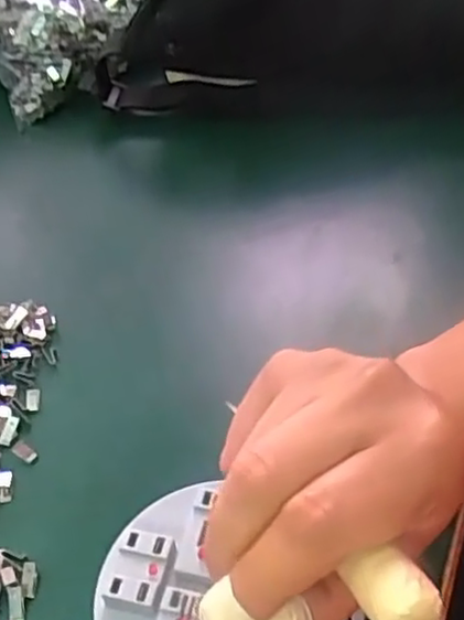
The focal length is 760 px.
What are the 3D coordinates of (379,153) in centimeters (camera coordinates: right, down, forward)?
(10.3, -10.7, 54.1)

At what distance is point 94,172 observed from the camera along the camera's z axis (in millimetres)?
543

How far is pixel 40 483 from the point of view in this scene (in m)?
0.346

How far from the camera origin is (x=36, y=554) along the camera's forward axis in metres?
0.317

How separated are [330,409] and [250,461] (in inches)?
1.14

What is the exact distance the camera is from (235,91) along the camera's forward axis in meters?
0.534

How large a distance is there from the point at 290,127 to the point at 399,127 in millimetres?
76

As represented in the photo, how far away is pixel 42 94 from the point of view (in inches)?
21.81

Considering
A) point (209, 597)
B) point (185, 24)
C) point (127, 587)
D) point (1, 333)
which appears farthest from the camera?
point (185, 24)

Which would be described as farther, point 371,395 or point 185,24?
point 185,24

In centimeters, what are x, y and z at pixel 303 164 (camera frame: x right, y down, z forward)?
(4.9, -9.8, 53.4)

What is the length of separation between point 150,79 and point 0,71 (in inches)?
4.38

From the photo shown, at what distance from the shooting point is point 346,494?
0.202 metres

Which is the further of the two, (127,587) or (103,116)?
(103,116)

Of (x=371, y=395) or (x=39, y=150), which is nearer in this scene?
(x=371, y=395)

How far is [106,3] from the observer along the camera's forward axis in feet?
1.944

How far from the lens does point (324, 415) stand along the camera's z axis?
22.0 cm

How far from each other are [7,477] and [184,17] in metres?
0.310

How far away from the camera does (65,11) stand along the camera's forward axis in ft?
1.842

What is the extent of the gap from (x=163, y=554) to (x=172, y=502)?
3.0 centimetres

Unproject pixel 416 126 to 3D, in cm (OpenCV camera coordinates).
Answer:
(12.6, -12.4, 53.4)

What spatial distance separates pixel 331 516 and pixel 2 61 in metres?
0.468

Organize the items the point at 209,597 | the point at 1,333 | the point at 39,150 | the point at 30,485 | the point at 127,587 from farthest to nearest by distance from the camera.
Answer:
the point at 39,150
the point at 1,333
the point at 30,485
the point at 127,587
the point at 209,597
